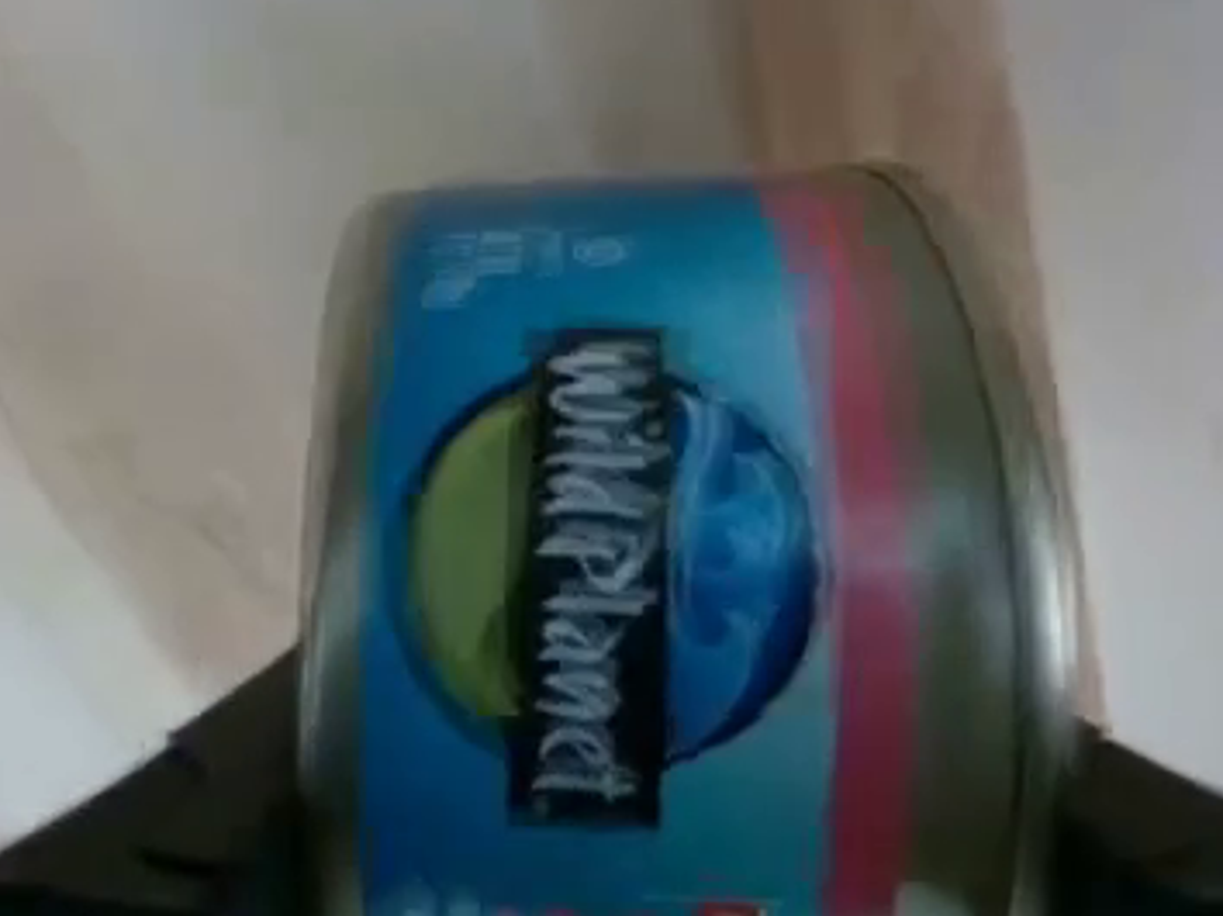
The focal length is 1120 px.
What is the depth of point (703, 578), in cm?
6.6
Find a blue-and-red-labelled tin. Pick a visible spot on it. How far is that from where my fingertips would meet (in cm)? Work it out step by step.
Where the fingertips would meet: pixel (590, 659), depth ≈ 11.0 cm
Blue-and-red-labelled tin: pixel (689, 682), depth ≈ 6.5 cm
Ahead = object depth - fingertip depth = 6.5 - 11.0 = -4.5 cm
Right of the fingertips ≈ 0.2 cm
Down from the fingertips ≈ -0.6 cm
Total distance = sqrt(ahead^2 + right^2 + down^2) = sqrt((-4.5)^2 + 0.2^2 + (-0.6)^2) = 4.5 cm
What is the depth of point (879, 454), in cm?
6.8
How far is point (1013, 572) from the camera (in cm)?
6.7
